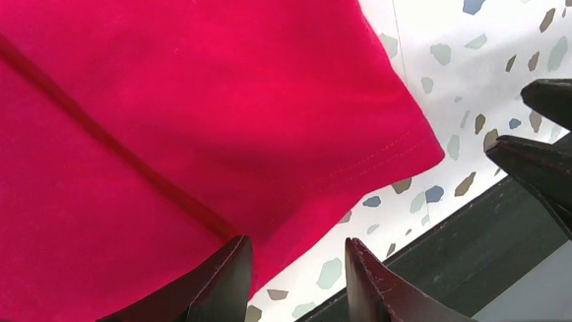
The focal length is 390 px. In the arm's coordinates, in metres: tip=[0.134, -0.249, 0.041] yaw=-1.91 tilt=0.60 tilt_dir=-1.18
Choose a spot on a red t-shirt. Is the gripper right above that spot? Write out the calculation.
Red t-shirt: pixel (194, 89)
Spot straight below the gripper: (274, 215)
Error right in the picture ≈ -0.026 m
Error up in the picture ≈ 0.056 m
Picture right, in the arm's axes = (cos(yaw), sin(yaw)) = (cos(-1.91), sin(-1.91)) = (-0.333, -0.943)
Picture up, in the arm's axes = (-sin(yaw), cos(yaw)) = (0.943, -0.333)
Move = error right × picture right + error up × picture up = -0.026 × (-0.333, -0.943) + 0.056 × (0.943, -0.333) = (0.061, 0.006) m
Goal = tip + move = (0.134, -0.249) + (0.061, 0.006) = (0.195, -0.243) m
Length of the move = √(0.061² + 0.006²) = 0.061 m
Lined up (within 0.02 m)? 0.061 ≥ 0.02, so no
